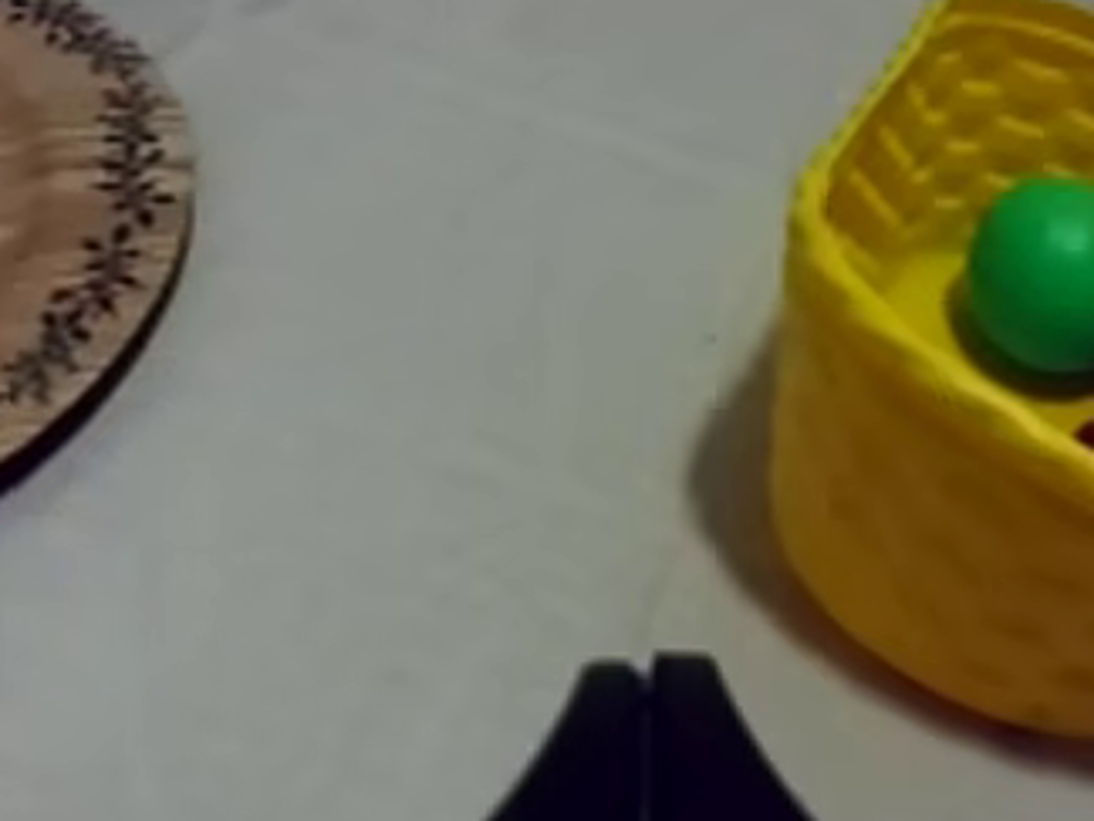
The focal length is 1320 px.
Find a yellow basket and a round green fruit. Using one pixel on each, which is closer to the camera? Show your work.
Yellow basket: pixel (1082, 599), depth: about 28.1 cm
Round green fruit: pixel (1068, 278), depth: about 41.1 cm
Compare the depths: 28.1 < 41.1
Answer: yellow basket
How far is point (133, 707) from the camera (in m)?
0.275
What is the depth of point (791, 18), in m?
0.576
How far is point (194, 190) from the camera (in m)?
0.384
